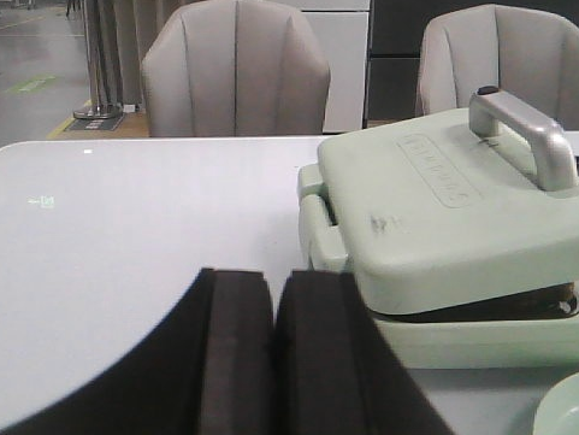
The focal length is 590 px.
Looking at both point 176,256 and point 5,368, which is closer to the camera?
point 5,368

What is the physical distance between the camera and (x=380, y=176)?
46.1 cm

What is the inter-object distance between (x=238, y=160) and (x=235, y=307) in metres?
0.732

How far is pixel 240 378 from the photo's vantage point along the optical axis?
3.33 inches

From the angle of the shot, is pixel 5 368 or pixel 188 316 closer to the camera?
pixel 188 316

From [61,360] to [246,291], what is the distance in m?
0.364

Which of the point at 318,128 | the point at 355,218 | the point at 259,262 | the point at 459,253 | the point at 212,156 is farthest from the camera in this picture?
the point at 318,128

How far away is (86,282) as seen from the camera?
52.3 cm

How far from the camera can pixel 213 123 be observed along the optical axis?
161.8 centimetres

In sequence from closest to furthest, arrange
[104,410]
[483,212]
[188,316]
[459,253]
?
[104,410] → [188,316] → [459,253] → [483,212]

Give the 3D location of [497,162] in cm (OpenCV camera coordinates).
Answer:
(15.4, -4.1, 44.0)

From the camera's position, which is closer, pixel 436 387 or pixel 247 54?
pixel 436 387

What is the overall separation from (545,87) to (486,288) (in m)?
1.187

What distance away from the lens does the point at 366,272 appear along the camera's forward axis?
14.37 inches

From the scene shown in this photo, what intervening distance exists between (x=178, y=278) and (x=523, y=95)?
44.92 inches

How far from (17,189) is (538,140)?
597 millimetres

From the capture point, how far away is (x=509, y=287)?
1.169 ft

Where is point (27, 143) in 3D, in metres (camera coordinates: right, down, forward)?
(-0.398, -0.112, 0.888)

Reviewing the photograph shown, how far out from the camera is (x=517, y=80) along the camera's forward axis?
1.396m

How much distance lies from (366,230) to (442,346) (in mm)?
85

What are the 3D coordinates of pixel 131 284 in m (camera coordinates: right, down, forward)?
(-0.138, 0.059, 0.520)

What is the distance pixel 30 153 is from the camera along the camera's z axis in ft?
2.773

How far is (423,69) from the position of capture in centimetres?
130.9
